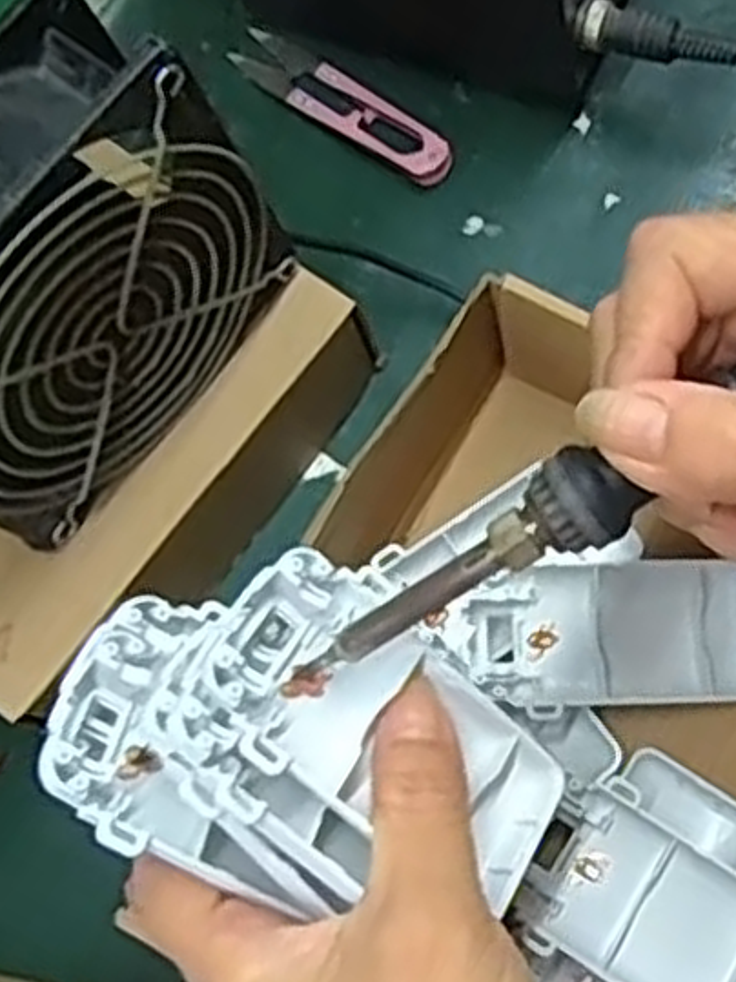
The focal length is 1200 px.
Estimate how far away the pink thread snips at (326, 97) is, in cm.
46.5
